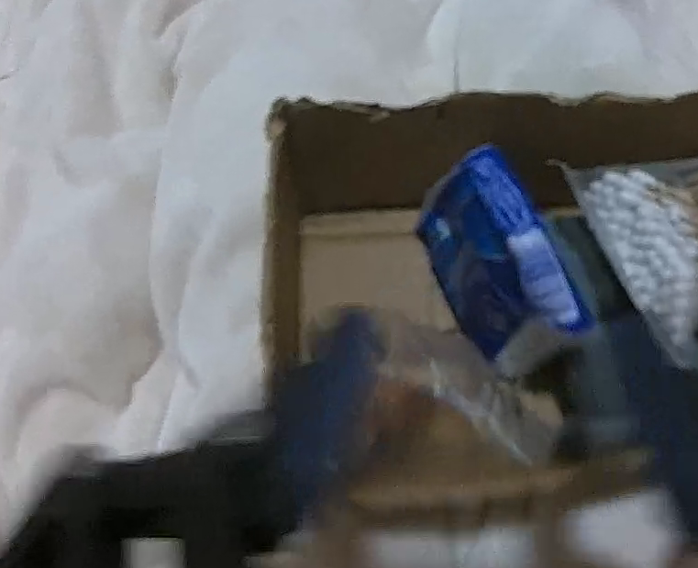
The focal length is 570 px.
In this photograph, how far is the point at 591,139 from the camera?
0.20m

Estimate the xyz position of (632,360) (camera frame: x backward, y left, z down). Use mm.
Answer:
(-90, -49, 15)

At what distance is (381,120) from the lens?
7.59 inches

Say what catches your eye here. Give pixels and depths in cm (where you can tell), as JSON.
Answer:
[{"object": "blue tissue packet", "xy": [497, 255]}, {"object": "open cardboard box", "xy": [493, 124], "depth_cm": 19.2}, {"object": "white quilt", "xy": [127, 138]}, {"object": "cotton swab bag", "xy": [687, 232], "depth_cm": 17.4}]

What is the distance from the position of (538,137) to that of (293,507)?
167 millimetres

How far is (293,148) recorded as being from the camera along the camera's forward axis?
20.5 cm

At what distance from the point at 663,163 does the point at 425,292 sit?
0.349 ft

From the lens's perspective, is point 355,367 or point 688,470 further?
point 355,367

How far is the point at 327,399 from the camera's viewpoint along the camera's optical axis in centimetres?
9.2

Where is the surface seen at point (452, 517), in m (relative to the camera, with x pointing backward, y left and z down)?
(-0.199, -0.034, 0.089)

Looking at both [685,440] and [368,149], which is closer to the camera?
[685,440]

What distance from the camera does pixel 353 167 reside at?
21.3 centimetres

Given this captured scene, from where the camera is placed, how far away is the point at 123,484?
0.254 ft

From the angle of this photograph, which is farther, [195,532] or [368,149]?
[368,149]

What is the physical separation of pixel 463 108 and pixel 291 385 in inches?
5.09

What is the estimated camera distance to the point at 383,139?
200 millimetres

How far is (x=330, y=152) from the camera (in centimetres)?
20.7

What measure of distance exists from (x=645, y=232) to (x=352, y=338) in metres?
0.13
